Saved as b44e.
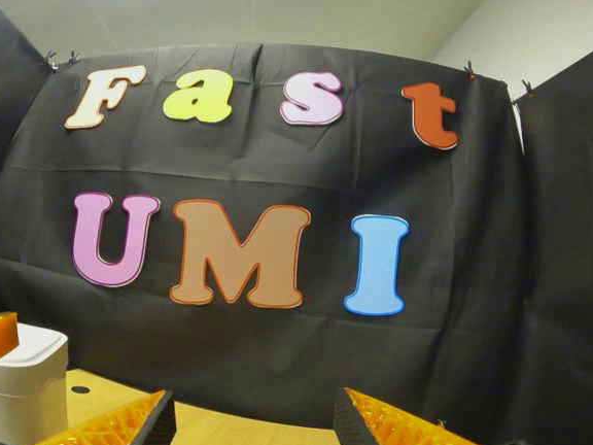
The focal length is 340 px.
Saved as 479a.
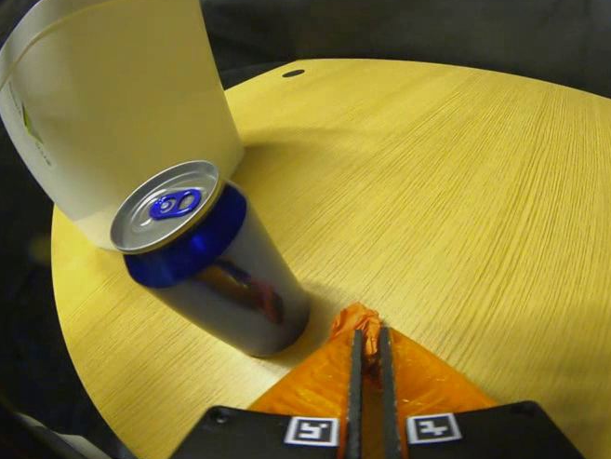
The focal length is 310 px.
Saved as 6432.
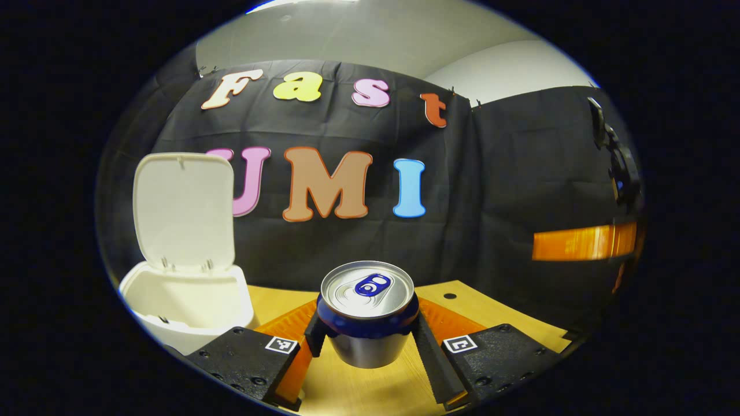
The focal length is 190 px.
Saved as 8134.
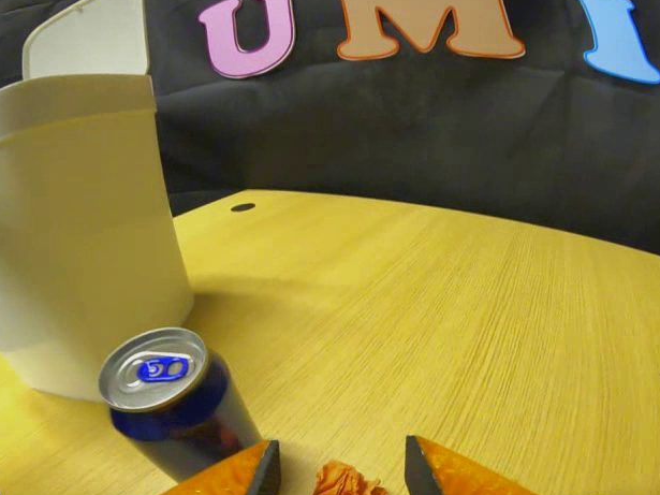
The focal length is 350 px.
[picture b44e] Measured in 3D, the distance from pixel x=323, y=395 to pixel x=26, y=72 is 1.679 m.
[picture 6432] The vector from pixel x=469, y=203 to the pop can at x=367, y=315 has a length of 0.815 m.
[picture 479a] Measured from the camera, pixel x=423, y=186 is 0.242 m away.
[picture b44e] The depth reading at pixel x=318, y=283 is 0.827 m.
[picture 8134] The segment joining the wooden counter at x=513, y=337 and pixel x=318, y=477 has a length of 0.212 m.
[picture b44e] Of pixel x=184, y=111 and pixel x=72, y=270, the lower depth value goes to pixel x=72, y=270.
